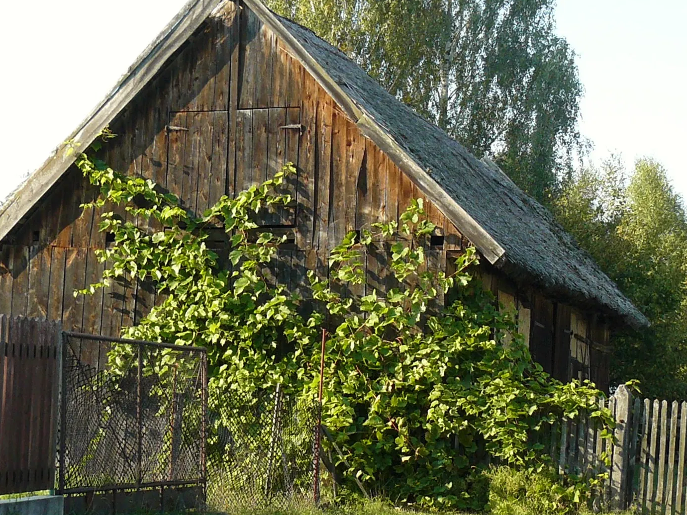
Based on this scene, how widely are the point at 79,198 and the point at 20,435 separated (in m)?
6.84

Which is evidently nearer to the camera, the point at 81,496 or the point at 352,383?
the point at 81,496

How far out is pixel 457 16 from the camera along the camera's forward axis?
34.3 metres

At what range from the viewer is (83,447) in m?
10.4

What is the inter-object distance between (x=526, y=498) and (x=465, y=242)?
3.31 m

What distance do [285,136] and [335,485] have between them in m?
4.91

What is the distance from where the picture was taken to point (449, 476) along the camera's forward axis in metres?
13.4

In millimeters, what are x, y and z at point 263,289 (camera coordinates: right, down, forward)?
(-1087, 435, 14589)

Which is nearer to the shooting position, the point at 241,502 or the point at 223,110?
the point at 241,502

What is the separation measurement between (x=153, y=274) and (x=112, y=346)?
4.13 feet

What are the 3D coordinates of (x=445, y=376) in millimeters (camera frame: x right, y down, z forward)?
(1305, 1517, 13623)

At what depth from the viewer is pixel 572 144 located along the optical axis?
3668 centimetres

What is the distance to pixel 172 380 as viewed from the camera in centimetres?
1178

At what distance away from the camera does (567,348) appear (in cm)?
1853

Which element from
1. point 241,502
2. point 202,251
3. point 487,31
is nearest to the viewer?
point 241,502

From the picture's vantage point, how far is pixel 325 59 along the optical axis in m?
16.7

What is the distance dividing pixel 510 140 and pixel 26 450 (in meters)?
27.5

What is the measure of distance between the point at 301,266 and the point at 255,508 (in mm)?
3746

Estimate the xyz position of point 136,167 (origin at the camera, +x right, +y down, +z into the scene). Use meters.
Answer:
(-3.05, -1.33, 15.87)

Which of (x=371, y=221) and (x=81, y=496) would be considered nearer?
(x=81, y=496)

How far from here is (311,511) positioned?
40.3 ft

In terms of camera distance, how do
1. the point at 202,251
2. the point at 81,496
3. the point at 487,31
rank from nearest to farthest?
the point at 81,496
the point at 202,251
the point at 487,31

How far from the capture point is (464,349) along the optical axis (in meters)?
13.5
